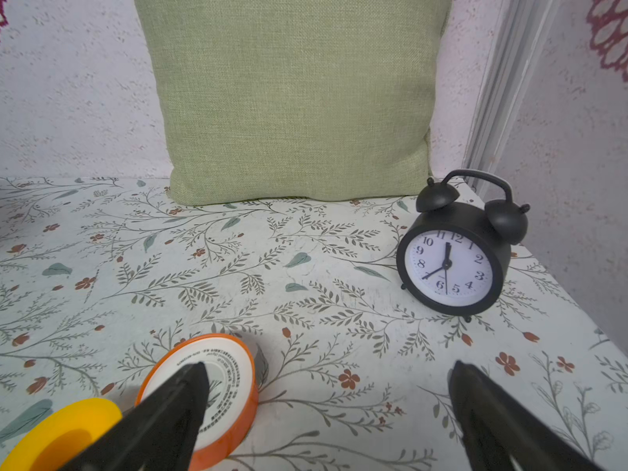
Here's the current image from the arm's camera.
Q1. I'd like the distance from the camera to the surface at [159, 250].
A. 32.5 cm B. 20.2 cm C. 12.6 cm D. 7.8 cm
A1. A

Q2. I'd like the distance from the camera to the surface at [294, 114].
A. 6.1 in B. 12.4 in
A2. B

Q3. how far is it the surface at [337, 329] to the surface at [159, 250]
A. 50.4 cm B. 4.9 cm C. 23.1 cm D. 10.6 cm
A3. C

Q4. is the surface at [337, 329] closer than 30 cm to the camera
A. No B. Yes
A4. B

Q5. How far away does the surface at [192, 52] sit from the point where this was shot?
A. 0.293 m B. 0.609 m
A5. A

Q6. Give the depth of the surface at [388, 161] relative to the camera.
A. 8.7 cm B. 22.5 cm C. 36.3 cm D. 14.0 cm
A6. C

